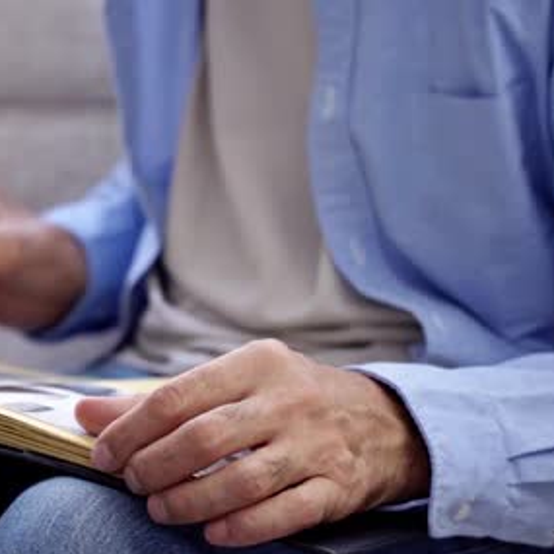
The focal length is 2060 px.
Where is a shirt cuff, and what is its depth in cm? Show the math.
Position in the image: (455, 450)
Edge pixels: (415, 364), (494, 535)
Span in pixels = sqrt((494 - 415)^2 + (535 - 364)^2) = 188 px
Actual span: about 8.9 cm
Distance = focal length * actual span / span in pixels = 2060 * 8.9 / 188 = 97.5 cm
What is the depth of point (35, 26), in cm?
168.7
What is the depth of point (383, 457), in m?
0.951
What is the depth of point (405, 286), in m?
1.155
